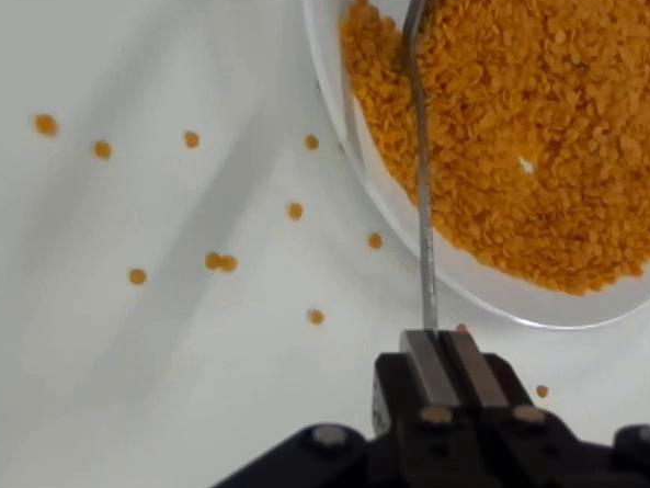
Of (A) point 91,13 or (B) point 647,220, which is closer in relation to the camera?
(A) point 91,13

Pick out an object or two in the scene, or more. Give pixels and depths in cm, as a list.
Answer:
- plate (570, 309): 24.2 cm
- orange grains (554, 116): 25.5 cm

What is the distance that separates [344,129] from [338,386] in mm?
69

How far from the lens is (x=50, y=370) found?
0.536 feet

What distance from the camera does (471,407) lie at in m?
0.132

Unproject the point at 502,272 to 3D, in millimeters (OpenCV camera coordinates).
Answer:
(54, 9, 233)

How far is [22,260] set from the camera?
163 millimetres

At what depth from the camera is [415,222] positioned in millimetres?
211

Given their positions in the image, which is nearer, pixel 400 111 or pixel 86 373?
pixel 86 373

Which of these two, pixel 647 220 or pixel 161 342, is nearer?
pixel 161 342

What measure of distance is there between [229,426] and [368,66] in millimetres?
105

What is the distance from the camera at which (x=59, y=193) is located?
0.170m

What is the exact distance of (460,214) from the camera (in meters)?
0.226

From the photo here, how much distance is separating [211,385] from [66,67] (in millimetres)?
83

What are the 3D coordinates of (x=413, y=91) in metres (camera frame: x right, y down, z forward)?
(0.025, -0.043, 0.219)

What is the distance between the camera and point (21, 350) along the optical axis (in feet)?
0.528

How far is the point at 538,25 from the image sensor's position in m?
0.251

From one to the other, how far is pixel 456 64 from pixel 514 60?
26 mm
